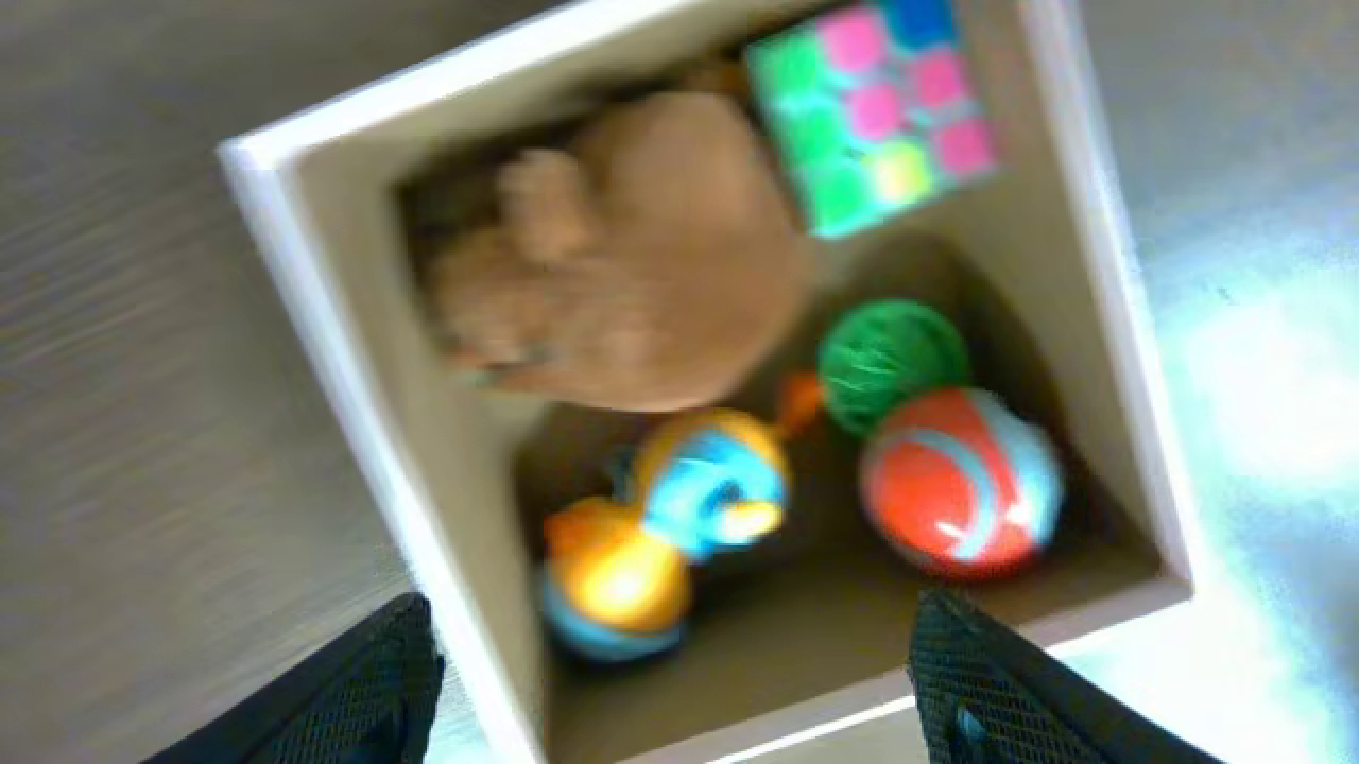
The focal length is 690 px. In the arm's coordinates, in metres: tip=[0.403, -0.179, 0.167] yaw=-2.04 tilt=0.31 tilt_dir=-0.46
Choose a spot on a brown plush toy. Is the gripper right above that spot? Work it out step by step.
Brown plush toy: at (621, 298)
Going straight down, the gripper lands at: (680, 427)
Error right in the picture ~ -0.016 m
Error up in the picture ~ 0.042 m
Picture right, in the arm's axes = (cos(yaw), sin(yaw)) = (cos(-2.04), sin(-2.04)) = (-0.452, -0.892)
Picture up, in the arm's axes = (-sin(yaw), cos(yaw)) = (0.892, -0.452)
Move = error right * picture right + error up * picture up = -0.016 * (-0.452, -0.892) + 0.042 * (0.892, -0.452) = (0.045, -0.005) m
Target = tip + move = (0.403, -0.179) + (0.045, -0.005) = (0.448, -0.184) m
Length of the move = sqrt(0.045**2 + (-0.005)**2) = 0.045 m
Lined up (within 0.02 m)? 0.045 >= 0.02, so no
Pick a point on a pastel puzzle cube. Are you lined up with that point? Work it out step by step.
Pastel puzzle cube: at (871, 107)
Going straight down, the gripper lands at: (680, 427)
Error right in the picture ~ 0.053 m
Error up in the picture ~ 0.097 m
Picture right, in the arm's axes = (cos(yaw), sin(yaw)) = (cos(-2.04), sin(-2.04)) = (-0.452, -0.892)
Picture up, in the arm's axes = (-sin(yaw), cos(yaw)) = (0.892, -0.452)
Move = error right * picture right + error up * picture up = 0.053 * (-0.452, -0.892) + 0.097 * (0.892, -0.452) = (0.063, -0.091) m
Target = tip + move = (0.403, -0.179) + (0.063, -0.091) = (0.466, -0.270) m
Length of the move = sqrt(0.063**2 + (-0.091)**2) = 0.111 m
Lined up (within 0.02 m)? 0.111 >= 0.02, so no
